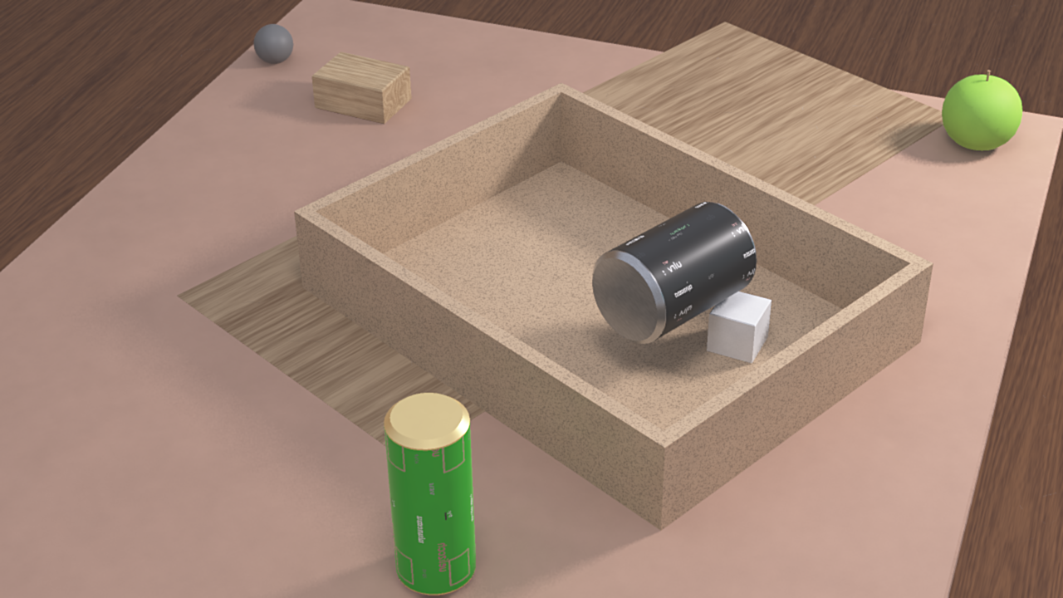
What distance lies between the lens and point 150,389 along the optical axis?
49.40 inches

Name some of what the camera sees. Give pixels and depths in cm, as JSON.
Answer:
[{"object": "block", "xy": [361, 87], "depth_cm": 156.1}, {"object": "can", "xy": [673, 272], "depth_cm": 119.0}]

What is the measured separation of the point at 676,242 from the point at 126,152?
6.342 feet

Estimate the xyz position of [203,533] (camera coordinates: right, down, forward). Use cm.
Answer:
(-22.4, 16.0, 112.8)

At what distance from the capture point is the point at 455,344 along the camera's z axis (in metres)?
1.219

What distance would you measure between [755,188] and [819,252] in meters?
0.074

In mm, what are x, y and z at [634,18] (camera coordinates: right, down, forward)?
(208, -568, 3341)

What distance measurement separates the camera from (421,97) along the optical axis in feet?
5.303

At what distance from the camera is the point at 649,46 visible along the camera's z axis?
3241 mm

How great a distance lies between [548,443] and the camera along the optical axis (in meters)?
1.183

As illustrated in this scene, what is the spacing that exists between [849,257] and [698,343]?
0.136 meters

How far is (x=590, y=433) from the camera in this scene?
1.138 meters

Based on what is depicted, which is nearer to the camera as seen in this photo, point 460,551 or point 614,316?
point 460,551

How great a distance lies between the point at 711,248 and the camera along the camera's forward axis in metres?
1.214

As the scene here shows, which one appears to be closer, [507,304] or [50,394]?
[50,394]

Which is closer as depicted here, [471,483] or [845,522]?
[471,483]

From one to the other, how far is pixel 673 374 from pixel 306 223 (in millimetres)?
314

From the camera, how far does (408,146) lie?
1.541m
